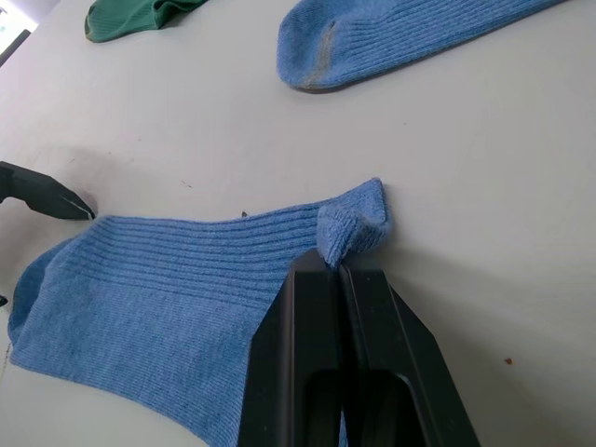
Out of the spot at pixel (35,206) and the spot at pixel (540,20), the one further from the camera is the spot at pixel (35,206).
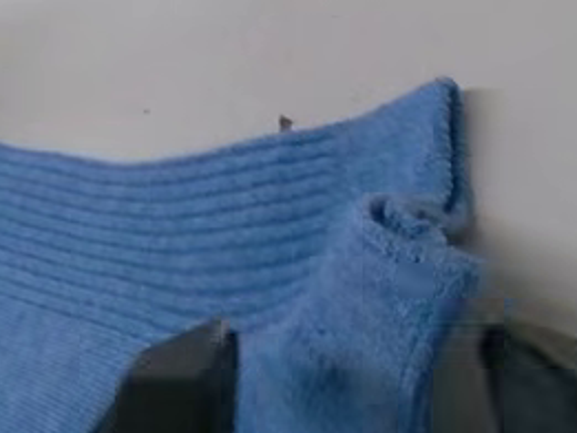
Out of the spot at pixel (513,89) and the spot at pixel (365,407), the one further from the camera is the spot at pixel (513,89).
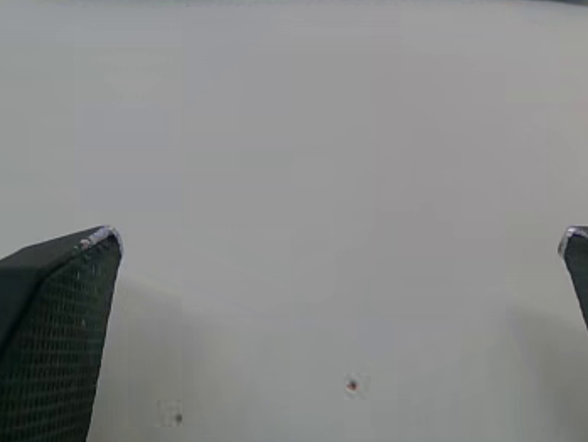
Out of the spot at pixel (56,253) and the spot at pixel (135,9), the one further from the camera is the spot at pixel (135,9).
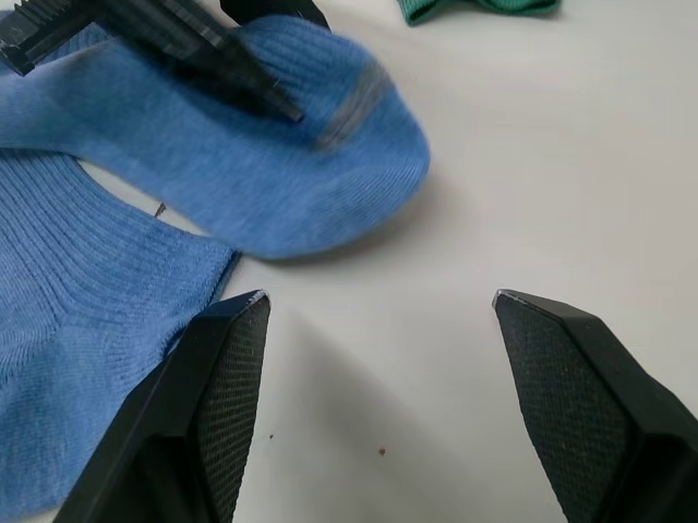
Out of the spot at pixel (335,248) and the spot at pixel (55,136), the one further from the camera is the spot at pixel (55,136).
